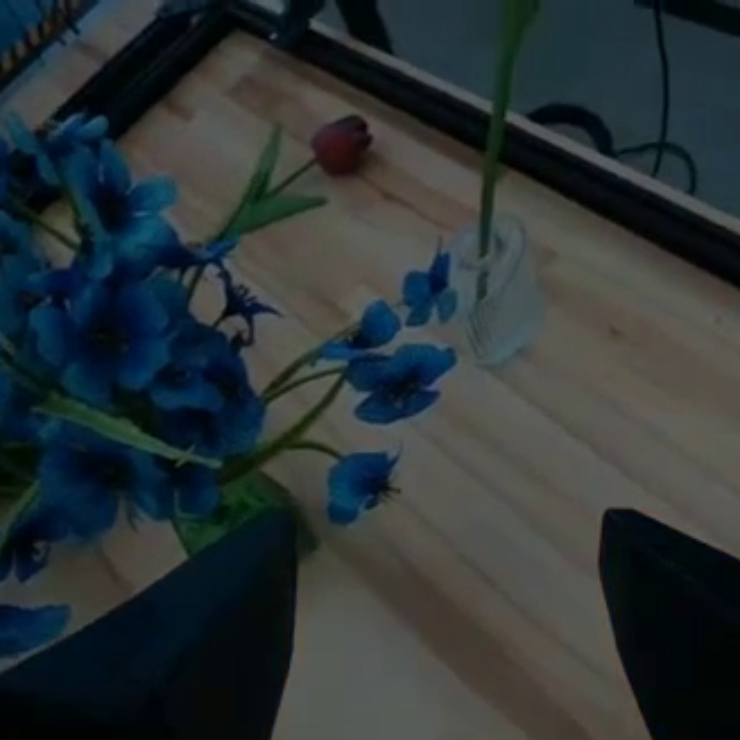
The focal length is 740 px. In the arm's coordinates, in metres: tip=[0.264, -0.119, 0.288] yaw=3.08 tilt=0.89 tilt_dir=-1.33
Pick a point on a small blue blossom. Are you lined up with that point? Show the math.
Small blue blossom: at (397, 376)
Where the gripper would land, going straight down: (617, 711)
Error right in the picture ≈ -0.047 m
Error up in the picture ≈ 0.095 m
Picture right, in the arm's axes = (cos(yaw), sin(yaw)) = (cos(3.08), sin(3.08)) = (-0.998, 0.062)
Picture up, in the arm's axes = (-sin(yaw), cos(yaw)) = (-0.062, -0.998)
Move = error right × picture right + error up × picture up = -0.047 × (-0.998, 0.062) + 0.095 × (-0.062, -0.998) = (0.041, -0.098) m
Target = tip + move = (0.264, -0.119) + (0.041, -0.098) = (0.305, -0.217) m
Distance to move = √(0.041² + (-0.098)²) = 0.106 m
Lined up (within 0.02 m)? 0.106 ≥ 0.02, so no
